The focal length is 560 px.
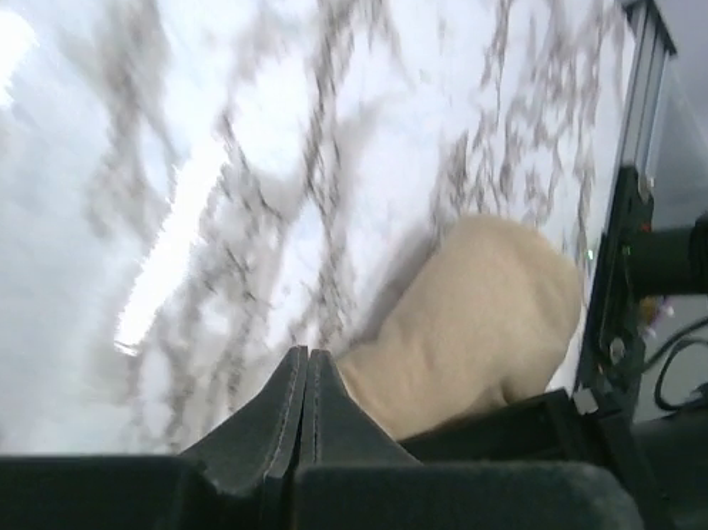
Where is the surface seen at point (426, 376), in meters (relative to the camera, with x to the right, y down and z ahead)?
(0.035, 0.054, 0.269)

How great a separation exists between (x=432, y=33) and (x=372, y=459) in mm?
327

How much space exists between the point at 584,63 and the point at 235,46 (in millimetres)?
378

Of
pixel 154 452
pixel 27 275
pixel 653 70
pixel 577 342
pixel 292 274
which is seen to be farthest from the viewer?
pixel 653 70

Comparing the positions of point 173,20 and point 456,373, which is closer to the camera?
point 173,20

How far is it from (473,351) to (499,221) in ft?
0.261

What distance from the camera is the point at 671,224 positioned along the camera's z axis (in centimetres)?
65.5

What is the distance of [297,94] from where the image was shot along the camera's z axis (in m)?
0.270

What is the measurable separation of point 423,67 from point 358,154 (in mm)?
86

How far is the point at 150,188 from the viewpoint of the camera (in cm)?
21.4

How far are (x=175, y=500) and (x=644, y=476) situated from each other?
8.72 inches

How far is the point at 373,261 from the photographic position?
0.299 metres

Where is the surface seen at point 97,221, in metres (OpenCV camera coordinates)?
(-0.093, -0.016, 0.199)

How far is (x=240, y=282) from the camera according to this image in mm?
239

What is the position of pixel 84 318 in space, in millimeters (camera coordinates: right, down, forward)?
(-95, 19, 192)

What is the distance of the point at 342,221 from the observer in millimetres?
285

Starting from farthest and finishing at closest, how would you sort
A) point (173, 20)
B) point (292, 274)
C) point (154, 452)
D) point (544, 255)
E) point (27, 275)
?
point (544, 255)
point (292, 274)
point (173, 20)
point (154, 452)
point (27, 275)

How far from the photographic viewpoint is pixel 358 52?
30.3cm

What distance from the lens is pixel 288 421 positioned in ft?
0.303

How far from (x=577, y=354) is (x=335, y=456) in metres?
0.433

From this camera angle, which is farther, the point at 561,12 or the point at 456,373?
the point at 561,12

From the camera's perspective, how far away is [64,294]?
0.188m

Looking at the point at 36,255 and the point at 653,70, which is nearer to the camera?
the point at 36,255
